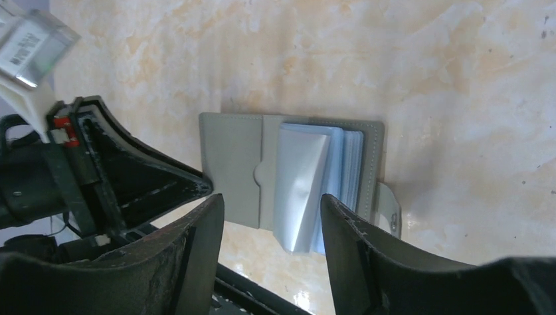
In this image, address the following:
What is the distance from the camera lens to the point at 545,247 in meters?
0.150

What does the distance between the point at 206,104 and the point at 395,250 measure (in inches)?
10.37

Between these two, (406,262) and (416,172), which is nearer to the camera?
(406,262)

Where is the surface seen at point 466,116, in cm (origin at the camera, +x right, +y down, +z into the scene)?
(11.1, -2.4, 16.6)

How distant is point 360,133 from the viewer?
7.97 inches

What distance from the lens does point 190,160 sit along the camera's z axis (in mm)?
329

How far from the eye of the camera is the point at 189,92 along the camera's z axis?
0.320 m

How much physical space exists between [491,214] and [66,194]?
0.884 ft

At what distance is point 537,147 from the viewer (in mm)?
148

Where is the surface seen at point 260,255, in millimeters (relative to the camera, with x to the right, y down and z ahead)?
(-17, 94, 276)

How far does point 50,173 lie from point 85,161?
23 mm

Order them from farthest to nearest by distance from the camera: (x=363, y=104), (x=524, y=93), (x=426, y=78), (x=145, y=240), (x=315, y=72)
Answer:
(x=315, y=72)
(x=363, y=104)
(x=426, y=78)
(x=524, y=93)
(x=145, y=240)

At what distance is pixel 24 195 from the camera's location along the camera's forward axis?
0.190 metres

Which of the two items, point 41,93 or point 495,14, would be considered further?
point 41,93

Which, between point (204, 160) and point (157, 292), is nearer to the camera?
point (157, 292)

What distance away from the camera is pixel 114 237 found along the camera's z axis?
0.222m

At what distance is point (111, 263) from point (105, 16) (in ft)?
1.583

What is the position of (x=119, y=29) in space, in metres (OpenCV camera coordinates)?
(-0.223, -0.180, 0.403)

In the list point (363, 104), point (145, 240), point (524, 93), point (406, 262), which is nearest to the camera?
point (406, 262)

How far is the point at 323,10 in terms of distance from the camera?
0.215 meters

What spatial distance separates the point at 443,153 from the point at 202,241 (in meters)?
0.151

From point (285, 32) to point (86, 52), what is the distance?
40.8 centimetres

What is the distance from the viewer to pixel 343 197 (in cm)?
20.7
